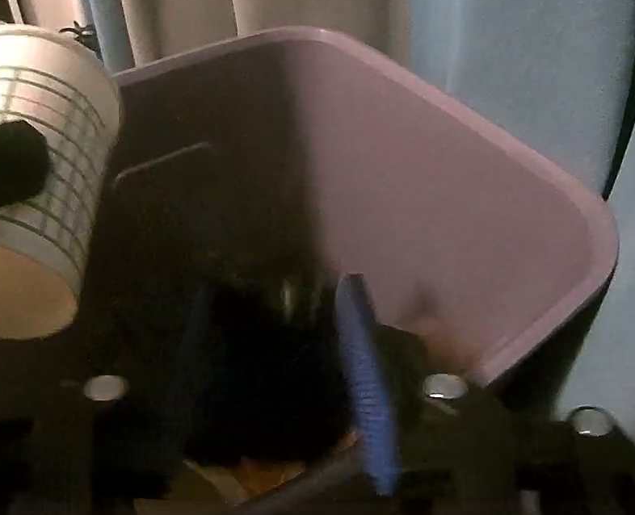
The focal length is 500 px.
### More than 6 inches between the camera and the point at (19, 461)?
no

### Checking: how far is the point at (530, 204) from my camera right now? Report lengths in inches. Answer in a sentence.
That's 7.5 inches.

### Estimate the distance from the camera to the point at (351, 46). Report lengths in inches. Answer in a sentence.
Its depth is about 10.2 inches.

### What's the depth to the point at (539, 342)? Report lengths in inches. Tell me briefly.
Roughly 5.2 inches.

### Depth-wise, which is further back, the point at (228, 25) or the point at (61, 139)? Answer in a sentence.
The point at (228, 25) is further.

